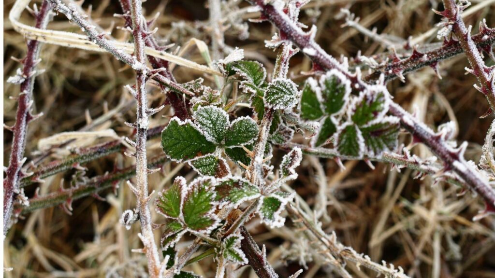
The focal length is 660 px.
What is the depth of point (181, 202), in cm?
35.3
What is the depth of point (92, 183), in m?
0.51
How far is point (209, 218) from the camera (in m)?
0.35
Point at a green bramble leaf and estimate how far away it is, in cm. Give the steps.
Position in the image: (189, 205)
Edges: (156, 206), (216, 204)
Apparent span = sqrt((216 - 156)^2 + (206 - 204)^2) = 60 px
True span: about 3.2 cm
Depth = focal length * true span / apparent span = 660 * 3.2 / 60 = 35.2 cm
